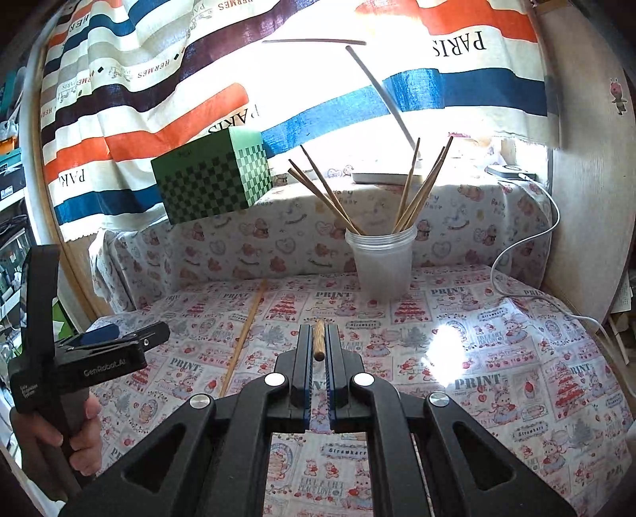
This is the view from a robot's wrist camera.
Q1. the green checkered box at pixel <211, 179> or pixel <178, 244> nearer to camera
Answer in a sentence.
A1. The green checkered box at pixel <211, 179> is closer to the camera.

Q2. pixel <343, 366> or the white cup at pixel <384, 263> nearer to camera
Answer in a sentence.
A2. Pixel <343, 366> is closer to the camera.

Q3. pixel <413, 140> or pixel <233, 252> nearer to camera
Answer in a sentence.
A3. Pixel <413, 140> is closer to the camera.

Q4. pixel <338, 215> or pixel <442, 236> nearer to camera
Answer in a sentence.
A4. Pixel <338, 215> is closer to the camera.

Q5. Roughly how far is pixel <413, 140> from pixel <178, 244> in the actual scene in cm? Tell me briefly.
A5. Roughly 46.1 centimeters.

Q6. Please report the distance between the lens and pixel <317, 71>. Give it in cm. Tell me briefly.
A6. About 34.1 centimeters.

